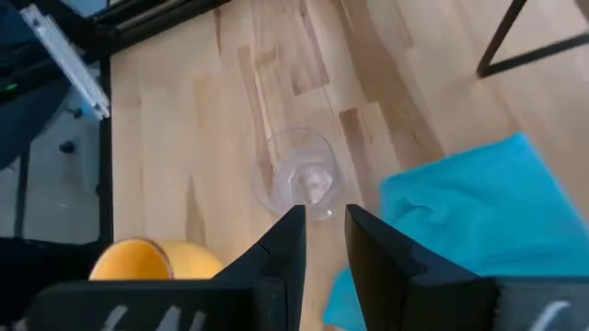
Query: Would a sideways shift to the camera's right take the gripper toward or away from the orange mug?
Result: away from
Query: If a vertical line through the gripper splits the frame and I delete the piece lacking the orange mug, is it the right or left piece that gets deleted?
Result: right
